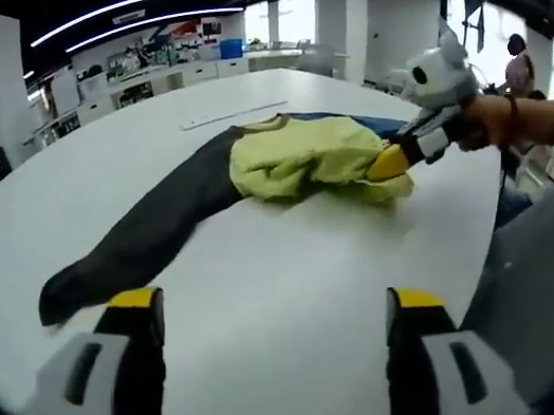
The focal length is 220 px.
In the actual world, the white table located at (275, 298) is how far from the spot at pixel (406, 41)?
5417 millimetres.

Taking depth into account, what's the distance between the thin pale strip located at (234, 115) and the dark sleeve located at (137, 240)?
406 millimetres.

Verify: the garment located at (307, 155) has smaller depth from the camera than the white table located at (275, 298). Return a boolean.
False

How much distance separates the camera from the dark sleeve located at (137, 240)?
217 millimetres.

